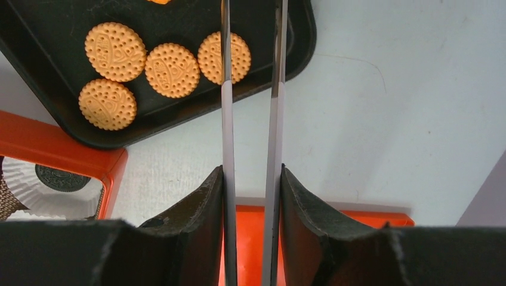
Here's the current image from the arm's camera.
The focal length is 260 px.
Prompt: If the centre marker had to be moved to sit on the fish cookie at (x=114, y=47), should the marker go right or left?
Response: Left.

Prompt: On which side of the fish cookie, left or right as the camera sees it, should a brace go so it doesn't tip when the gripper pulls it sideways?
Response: Right.

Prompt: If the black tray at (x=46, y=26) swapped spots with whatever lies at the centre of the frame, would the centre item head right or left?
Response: Left.

